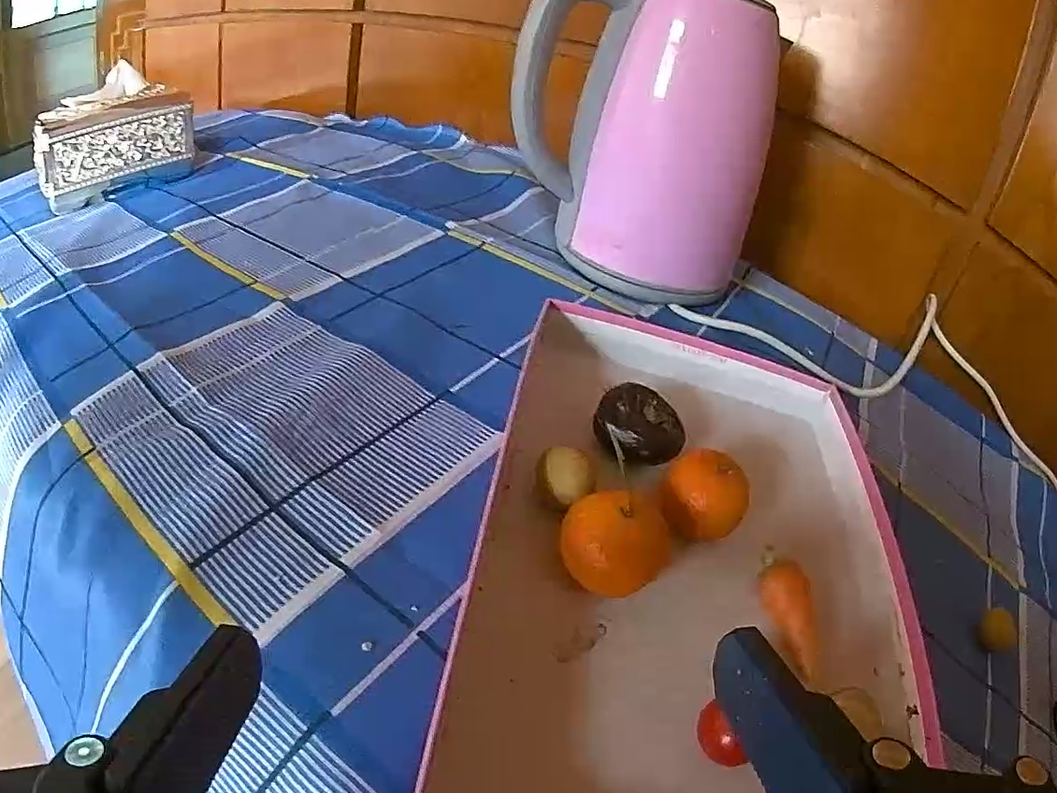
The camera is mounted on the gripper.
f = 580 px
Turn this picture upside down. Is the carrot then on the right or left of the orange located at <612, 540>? left
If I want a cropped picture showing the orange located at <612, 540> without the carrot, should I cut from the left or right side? right
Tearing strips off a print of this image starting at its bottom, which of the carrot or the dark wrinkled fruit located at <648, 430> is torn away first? the carrot
